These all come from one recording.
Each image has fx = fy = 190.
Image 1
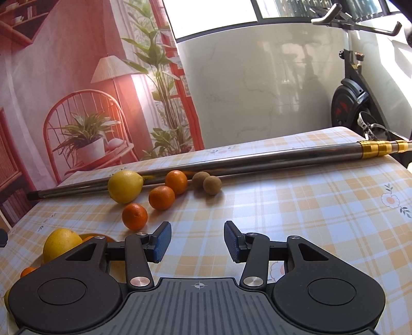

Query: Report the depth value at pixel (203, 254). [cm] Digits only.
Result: 18.6
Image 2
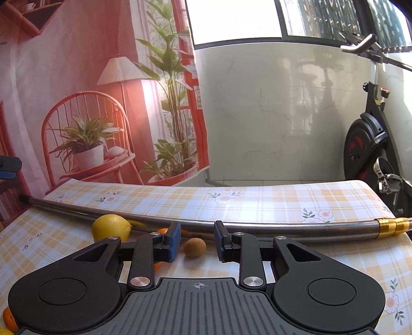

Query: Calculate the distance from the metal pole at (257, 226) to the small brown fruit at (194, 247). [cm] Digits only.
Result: 8.6
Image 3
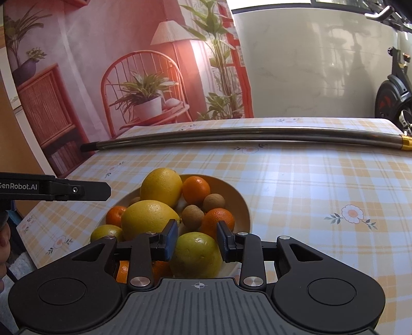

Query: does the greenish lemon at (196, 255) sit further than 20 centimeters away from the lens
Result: no
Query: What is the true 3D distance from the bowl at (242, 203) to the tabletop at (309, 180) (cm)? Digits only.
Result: 11.5
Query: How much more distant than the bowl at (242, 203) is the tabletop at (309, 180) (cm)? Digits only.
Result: 3.3
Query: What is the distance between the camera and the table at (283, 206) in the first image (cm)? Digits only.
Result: 21.2
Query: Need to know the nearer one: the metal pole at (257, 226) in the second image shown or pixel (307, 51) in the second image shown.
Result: metal pole at (257, 226) in the second image shown
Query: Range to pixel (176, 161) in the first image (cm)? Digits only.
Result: 43.9
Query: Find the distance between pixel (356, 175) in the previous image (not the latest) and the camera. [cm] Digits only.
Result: 79.9
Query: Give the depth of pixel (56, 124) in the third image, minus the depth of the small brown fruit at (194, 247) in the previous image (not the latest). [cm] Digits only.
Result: 36.9
